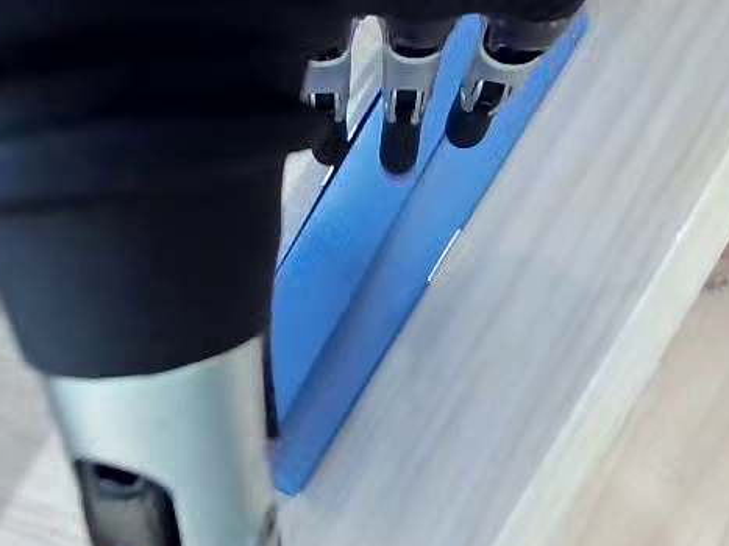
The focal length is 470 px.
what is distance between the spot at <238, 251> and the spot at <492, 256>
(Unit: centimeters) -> About 19.5 centimeters.
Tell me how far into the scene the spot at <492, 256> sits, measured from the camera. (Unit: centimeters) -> About 24.8 centimeters.
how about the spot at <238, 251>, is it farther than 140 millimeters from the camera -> No.
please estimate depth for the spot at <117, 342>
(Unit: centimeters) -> About 6.6 centimeters.
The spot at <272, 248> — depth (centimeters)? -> About 8.1 centimeters.
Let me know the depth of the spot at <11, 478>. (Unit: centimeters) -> About 40.8 centimeters.
